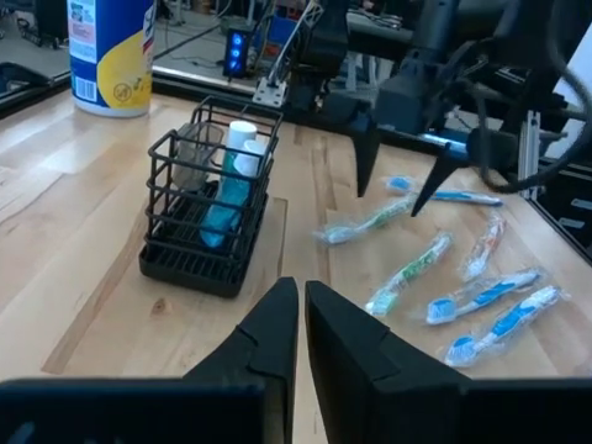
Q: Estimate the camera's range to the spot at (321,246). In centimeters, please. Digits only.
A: 37.2
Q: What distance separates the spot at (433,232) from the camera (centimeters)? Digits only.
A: 44.9
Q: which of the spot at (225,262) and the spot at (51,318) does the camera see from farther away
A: spot at (225,262)
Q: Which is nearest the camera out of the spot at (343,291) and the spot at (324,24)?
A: spot at (343,291)
